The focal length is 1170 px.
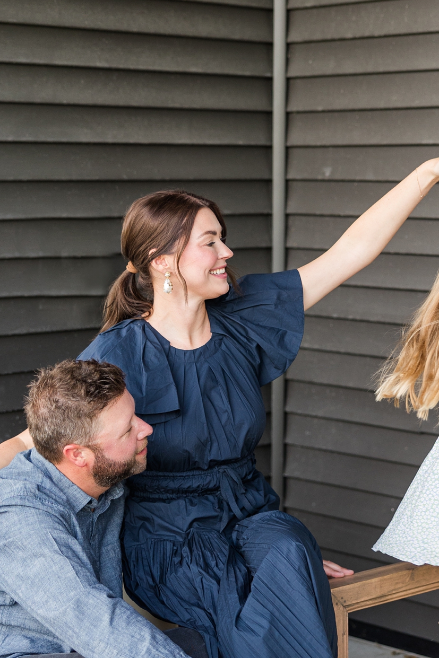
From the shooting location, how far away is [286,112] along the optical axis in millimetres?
4131

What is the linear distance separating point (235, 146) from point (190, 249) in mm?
1434

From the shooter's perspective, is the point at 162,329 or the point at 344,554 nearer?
the point at 162,329

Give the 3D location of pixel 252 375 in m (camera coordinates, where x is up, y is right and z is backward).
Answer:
(-0.11, 0.08, -2.85)

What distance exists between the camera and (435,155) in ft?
12.0

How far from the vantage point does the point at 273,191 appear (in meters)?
4.15

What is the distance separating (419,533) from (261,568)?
402 millimetres

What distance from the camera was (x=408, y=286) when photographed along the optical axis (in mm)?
3723

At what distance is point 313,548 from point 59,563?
2.10 feet

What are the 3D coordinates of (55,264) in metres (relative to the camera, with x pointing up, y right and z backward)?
(0.20, -0.51, -3.67)

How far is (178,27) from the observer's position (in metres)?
3.90

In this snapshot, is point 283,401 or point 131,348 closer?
point 131,348

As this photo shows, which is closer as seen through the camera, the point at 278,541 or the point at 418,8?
the point at 278,541

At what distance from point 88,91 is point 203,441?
4.83 feet

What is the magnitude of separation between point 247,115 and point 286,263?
0.54 meters

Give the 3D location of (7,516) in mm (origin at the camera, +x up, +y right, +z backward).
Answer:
(-369, -416, -2288)

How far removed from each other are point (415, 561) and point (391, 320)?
130 cm

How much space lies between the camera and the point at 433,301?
2642 mm

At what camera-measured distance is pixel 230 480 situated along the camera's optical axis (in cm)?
274

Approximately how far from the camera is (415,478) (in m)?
2.77

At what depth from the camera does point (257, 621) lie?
7.89 feet
